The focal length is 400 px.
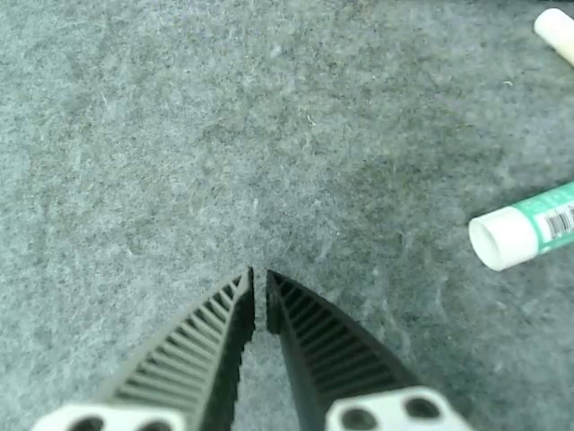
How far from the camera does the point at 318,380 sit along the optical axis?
8.6cm

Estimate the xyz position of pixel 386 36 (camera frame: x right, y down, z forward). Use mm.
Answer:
(45, -81, 183)

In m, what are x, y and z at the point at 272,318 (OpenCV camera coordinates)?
(-0.004, 0.031, 0.122)

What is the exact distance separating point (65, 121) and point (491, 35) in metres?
0.194

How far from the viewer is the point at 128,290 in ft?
0.532

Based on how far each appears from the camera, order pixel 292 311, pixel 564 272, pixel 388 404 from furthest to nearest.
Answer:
1. pixel 564 272
2. pixel 292 311
3. pixel 388 404

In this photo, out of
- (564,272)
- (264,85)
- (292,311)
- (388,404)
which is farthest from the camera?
(264,85)

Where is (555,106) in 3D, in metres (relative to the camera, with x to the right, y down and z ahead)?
(0.112, -0.045, 0.167)

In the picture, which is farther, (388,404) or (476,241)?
(476,241)

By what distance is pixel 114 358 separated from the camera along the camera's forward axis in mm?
156

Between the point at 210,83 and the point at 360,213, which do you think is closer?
the point at 360,213

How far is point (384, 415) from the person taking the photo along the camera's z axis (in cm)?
7.1

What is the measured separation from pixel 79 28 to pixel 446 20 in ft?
0.570

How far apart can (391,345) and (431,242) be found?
4.2 centimetres

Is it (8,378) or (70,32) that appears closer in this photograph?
(8,378)

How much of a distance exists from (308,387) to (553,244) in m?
0.105

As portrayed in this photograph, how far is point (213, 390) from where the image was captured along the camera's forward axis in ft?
0.269

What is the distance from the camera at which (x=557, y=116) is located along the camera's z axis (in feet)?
0.545

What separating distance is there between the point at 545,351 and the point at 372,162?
0.092 metres

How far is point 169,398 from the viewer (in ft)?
0.260

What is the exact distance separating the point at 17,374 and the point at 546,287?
0.203 metres

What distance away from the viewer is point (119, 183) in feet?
0.573

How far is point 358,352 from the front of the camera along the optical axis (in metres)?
0.093
